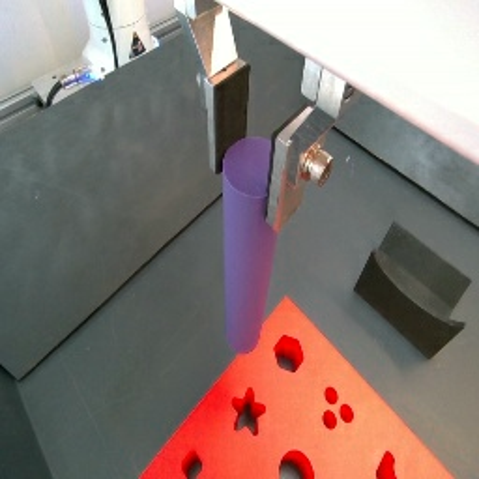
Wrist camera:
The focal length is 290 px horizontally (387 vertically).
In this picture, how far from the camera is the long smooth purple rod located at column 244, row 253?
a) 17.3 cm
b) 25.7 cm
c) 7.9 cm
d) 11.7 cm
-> a
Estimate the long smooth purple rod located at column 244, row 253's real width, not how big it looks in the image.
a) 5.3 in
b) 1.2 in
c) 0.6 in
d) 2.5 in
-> b
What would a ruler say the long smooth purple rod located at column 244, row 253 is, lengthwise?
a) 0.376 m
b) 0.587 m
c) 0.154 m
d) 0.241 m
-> c
